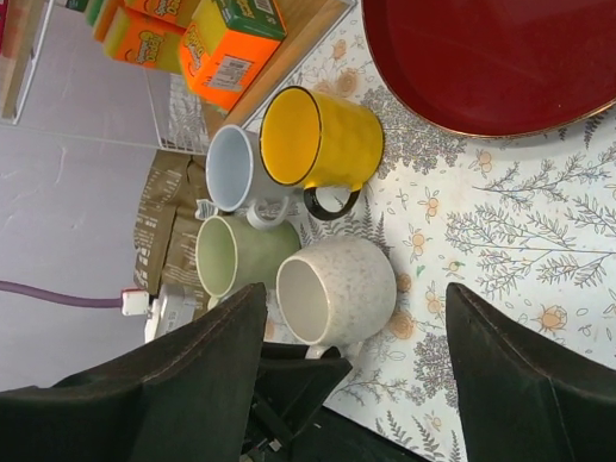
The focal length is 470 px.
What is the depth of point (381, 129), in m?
0.452
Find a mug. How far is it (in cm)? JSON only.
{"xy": [299, 156], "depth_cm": 46.4}
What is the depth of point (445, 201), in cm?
40.4
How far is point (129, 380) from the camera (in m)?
0.072
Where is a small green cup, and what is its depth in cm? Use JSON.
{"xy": [237, 256], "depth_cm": 47.1}
